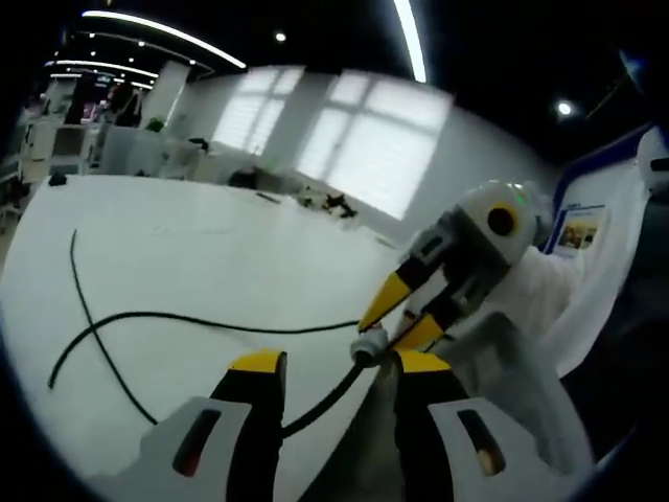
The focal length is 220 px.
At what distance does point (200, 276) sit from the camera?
38.4 cm

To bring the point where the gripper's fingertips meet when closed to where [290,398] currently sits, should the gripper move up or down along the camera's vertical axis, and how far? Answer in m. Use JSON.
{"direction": "down", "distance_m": 0.137}

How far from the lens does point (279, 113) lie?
8.618ft

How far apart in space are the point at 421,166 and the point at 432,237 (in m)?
2.320

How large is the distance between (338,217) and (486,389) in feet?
5.691

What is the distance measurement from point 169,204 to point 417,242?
2.614 feet

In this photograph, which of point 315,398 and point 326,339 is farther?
point 326,339

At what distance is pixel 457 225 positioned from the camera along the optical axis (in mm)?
184

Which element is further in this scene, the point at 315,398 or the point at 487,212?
the point at 315,398

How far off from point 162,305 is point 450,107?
2.850 metres

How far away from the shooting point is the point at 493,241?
0.154 meters

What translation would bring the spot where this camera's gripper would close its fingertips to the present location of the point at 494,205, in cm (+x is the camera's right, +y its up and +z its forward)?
(12.2, 9.7, 2.6)

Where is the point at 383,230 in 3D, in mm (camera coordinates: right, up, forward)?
(505, 257, 2420)

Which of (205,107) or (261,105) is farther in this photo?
(205,107)

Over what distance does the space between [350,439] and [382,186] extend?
2385mm

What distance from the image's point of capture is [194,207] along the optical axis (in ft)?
2.244

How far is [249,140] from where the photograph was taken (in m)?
2.852

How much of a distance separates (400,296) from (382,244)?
1516mm

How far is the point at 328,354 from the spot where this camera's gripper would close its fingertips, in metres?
0.278

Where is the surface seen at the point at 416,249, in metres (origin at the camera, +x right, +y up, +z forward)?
(0.066, 0.004, 0.178)

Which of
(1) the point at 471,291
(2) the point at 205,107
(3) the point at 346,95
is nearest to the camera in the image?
(1) the point at 471,291

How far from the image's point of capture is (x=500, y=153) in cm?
176.6

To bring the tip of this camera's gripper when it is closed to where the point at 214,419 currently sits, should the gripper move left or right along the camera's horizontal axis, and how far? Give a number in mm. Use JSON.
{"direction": "left", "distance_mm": 43}

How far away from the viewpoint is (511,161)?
1.728 meters

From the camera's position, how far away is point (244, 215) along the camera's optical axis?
2.810 ft

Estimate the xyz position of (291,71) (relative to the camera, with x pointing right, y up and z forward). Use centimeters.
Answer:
(-70.6, 276.0, 246.2)

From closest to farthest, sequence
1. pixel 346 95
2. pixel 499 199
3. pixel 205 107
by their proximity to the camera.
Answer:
pixel 499 199
pixel 346 95
pixel 205 107
